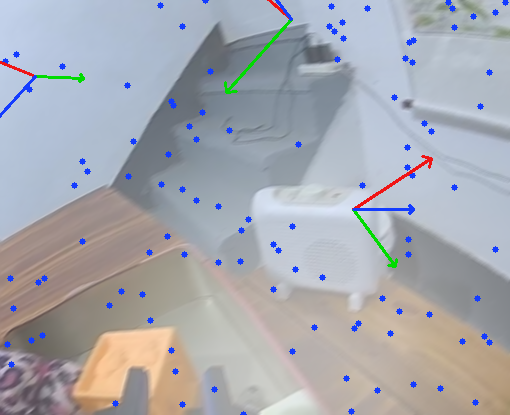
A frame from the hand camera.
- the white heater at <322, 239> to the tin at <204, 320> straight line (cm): 40.5
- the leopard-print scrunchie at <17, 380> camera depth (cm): 16.2
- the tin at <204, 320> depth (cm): 29.2
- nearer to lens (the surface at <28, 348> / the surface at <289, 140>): surface at <28, 348>
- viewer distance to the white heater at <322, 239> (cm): 66.2
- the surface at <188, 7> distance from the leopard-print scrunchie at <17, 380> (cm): 201.6
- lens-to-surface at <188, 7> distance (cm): 179.0
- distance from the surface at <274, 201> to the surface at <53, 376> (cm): 53.9
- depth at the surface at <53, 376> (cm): 18.1
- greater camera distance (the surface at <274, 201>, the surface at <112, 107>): surface at <112, 107>
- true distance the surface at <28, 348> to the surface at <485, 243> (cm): 114.6
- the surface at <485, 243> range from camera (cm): 97.5
